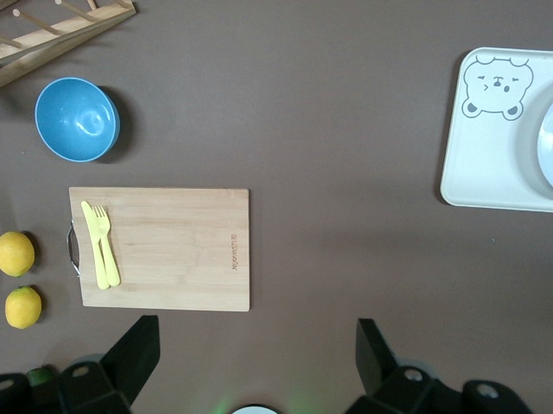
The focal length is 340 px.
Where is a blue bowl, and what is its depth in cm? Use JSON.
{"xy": [75, 116], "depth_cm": 57.0}
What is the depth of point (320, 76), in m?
0.568
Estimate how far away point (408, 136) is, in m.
0.585
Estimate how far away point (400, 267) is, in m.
0.631
